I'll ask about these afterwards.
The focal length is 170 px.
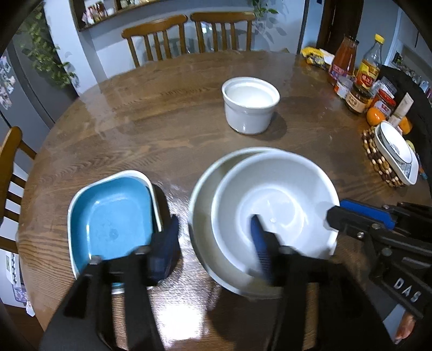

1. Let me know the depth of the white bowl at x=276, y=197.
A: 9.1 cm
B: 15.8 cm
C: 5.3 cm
B
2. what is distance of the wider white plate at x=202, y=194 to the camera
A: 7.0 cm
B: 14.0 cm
B
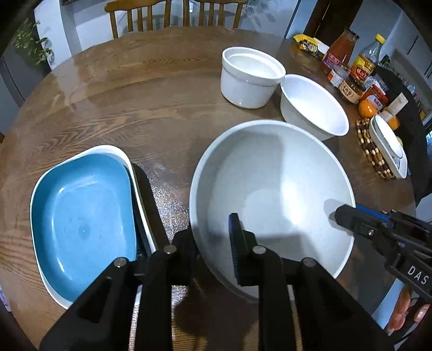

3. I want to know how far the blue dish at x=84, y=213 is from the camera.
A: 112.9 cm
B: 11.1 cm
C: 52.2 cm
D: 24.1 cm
B
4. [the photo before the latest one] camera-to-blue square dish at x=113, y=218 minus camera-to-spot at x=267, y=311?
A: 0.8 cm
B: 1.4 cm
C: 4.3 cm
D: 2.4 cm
C
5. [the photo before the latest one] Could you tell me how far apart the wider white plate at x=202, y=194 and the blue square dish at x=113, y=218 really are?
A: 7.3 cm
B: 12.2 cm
B
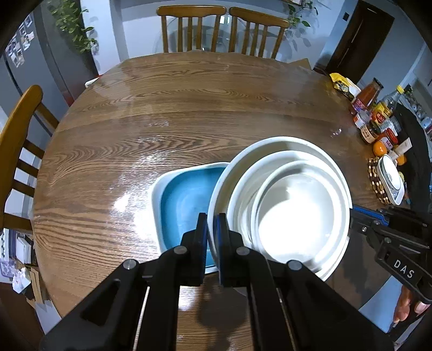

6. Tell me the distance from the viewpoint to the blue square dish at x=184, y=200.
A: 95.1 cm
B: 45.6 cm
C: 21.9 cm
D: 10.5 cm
C
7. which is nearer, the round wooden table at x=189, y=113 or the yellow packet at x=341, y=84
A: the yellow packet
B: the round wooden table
B
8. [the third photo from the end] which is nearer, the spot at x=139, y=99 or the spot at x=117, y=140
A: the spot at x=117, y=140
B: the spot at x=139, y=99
A
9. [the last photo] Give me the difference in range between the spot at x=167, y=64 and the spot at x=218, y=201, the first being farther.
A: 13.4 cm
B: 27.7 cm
B
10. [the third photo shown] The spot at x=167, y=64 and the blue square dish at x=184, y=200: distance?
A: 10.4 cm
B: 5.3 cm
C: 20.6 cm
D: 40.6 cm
D
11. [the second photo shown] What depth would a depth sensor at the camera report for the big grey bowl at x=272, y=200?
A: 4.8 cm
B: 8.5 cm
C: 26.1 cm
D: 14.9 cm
D
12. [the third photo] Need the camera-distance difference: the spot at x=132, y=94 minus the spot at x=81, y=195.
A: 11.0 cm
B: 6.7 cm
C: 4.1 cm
A
